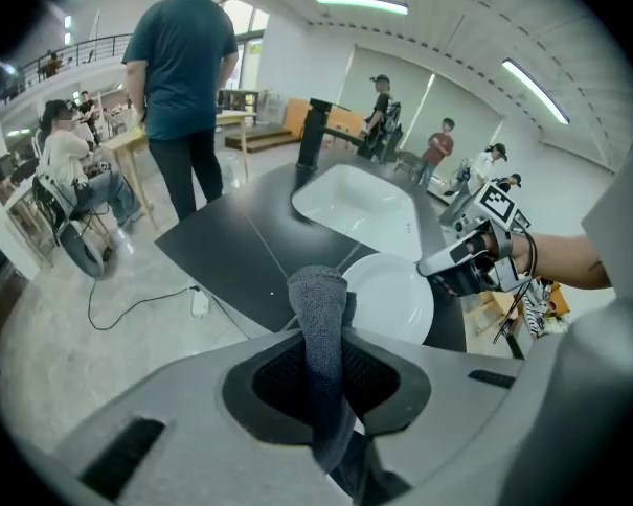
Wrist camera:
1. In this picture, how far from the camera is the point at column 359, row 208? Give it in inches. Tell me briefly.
Somewhere near 22.8 in.
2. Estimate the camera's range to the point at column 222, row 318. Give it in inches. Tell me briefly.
Approximately 31.6 in.
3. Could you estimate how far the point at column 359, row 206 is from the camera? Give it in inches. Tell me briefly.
Roughly 22.9 in from the viewpoint.
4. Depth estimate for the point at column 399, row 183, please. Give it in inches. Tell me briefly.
Looks like 22.6 in.
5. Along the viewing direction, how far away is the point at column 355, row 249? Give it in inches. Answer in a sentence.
That's 9.6 in.
